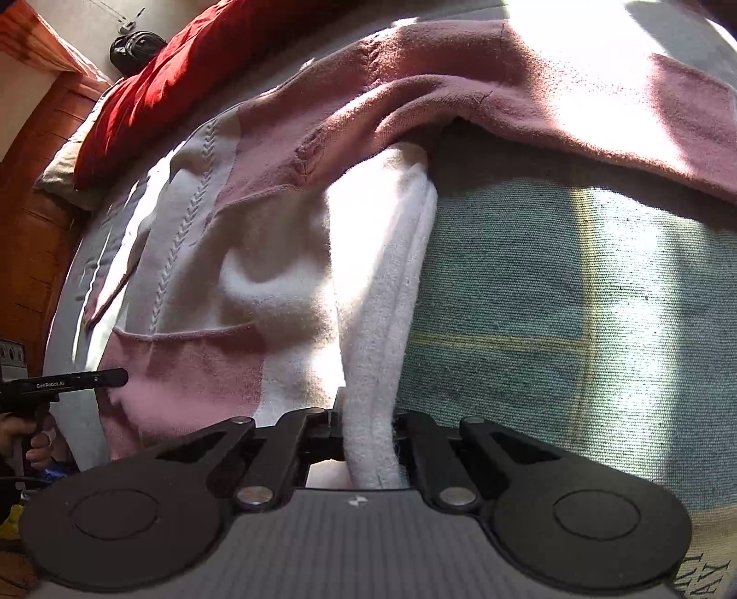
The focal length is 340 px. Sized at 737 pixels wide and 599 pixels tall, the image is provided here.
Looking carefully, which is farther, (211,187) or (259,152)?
(211,187)

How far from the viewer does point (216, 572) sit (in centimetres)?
3.7

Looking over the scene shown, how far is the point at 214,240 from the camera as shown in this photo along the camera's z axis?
24.5cm

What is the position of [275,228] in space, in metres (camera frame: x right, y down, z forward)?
(-0.055, -0.058, 0.217)

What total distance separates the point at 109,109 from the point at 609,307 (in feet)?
4.49

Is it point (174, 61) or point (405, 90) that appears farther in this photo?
point (174, 61)

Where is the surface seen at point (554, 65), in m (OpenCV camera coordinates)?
(0.132, -0.169, 0.155)

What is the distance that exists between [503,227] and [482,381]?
8.1cm

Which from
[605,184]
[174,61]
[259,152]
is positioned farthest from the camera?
[174,61]

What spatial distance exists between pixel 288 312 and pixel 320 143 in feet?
0.37

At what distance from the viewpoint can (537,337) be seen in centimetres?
14.3

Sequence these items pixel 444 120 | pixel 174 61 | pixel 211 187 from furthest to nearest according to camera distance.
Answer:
pixel 174 61
pixel 211 187
pixel 444 120

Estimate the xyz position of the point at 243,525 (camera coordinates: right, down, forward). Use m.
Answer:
(-0.020, 0.036, 0.048)

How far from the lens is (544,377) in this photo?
0.14 meters

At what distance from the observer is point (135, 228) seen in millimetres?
521

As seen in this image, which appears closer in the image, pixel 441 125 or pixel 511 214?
pixel 511 214

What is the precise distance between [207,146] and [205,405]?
0.33 meters

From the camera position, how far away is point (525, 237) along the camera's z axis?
158 millimetres

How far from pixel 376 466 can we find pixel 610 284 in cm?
13.3

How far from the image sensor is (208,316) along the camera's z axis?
24.8 cm

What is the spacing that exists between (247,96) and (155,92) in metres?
0.36

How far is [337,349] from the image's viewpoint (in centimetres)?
18.1

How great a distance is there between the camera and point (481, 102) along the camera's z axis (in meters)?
0.17
